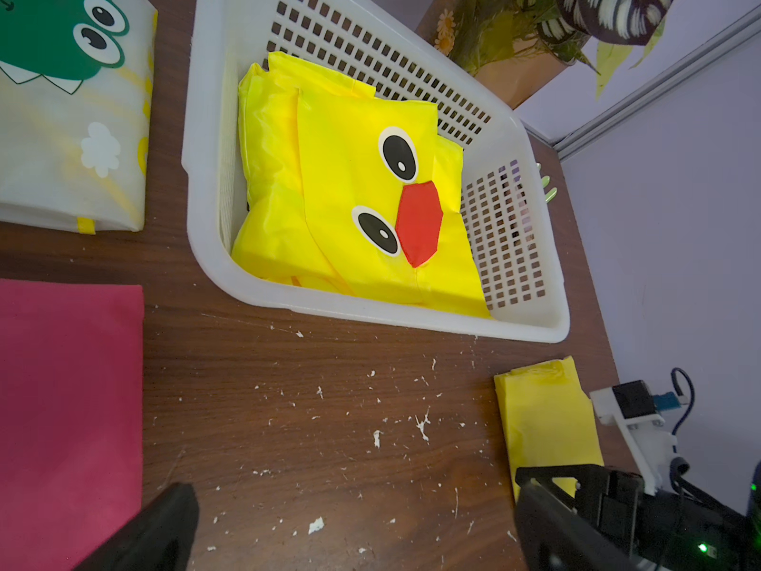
Can you tell how far the dinosaur bag at [26, 78] is from the camera? I need it in millimeters. Digits only.
Answer: 185
What is the depth gap between the gripper fingertips and the basket at [343, 34], along the approach direction only? I need it in millimeters. Digits only.
Answer: 293
How should I move, left or right, to get my gripper in line with the basket at [343, 34]?
Answer: left
Does the dinosaur bag at [26, 78] sit on the left-hand side of the gripper in this picture? Write 1 for yes and 0 for no.
Answer: 1
